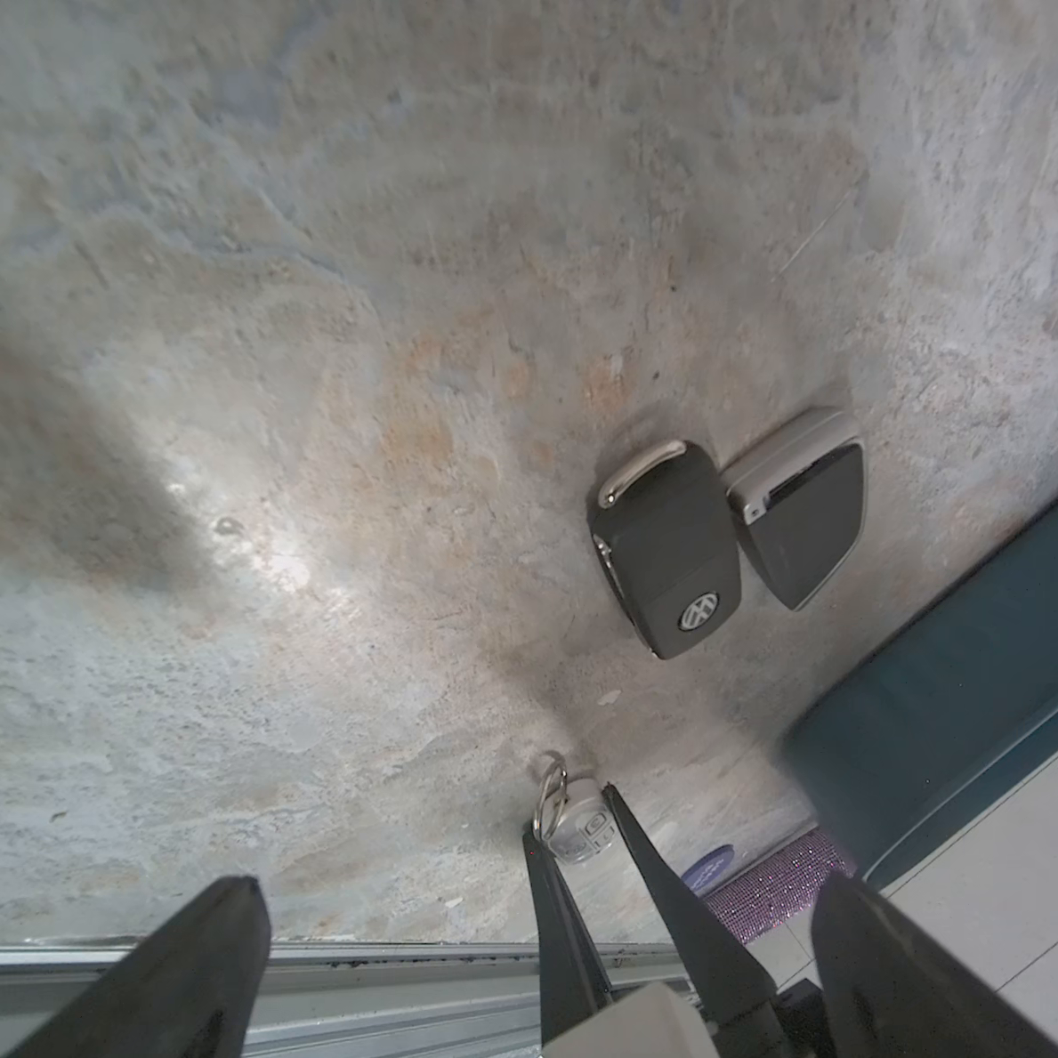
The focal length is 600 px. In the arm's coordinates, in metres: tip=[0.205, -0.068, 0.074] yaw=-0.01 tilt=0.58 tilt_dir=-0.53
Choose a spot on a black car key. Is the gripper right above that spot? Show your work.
Black car key: at (664, 536)
Where the gripper would land: (406, 621)
Offset right in the image: about 0.059 m
Offset up in the image: about 0.012 m
Image right, in the arm's axes = (cos(yaw), sin(yaw)) = (cos(-0.01), sin(-0.01)) = (1.000, -0.010)
Image up, in the arm's axes = (-sin(yaw), cos(yaw)) = (0.010, 1.000)
Move = offset right * image right + offset up * image up = 0.059 * (1.000, -0.010) + 0.012 * (0.010, 1.000) = (0.059, 0.011) m
Target = tip + move = (0.205, -0.068) + (0.059, 0.011) = (0.264, -0.057) m
Length of the move = sqrt(0.059^2 + 0.011^2) = 0.060 m
Lined up (within 0.02 m)? 0.060 >= 0.02, so no
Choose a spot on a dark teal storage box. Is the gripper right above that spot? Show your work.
Dark teal storage box: at (1007, 669)
Where the gripper would land: (406, 621)
Offset right in the image: about 0.243 m
Offset up in the image: about -0.112 m
Image right, in the arm's axes = (cos(yaw), sin(yaw)) = (cos(-0.01), sin(-0.01)) = (1.000, -0.010)
Image up, in the arm's axes = (-sin(yaw), cos(yaw)) = (0.010, 1.000)
Move = offset right * image right + offset up * image up = 0.243 * (1.000, -0.010) + (-0.112) * (0.010, 1.000) = (0.242, -0.114) m
Target = tip + move = (0.205, -0.068) + (0.242, -0.114) = (0.447, -0.182) m
Length of the move = sqrt(0.242^2 + (-0.114)^2) = 0.268 m
Lined up (within 0.02 m)? 0.268 >= 0.02, so no
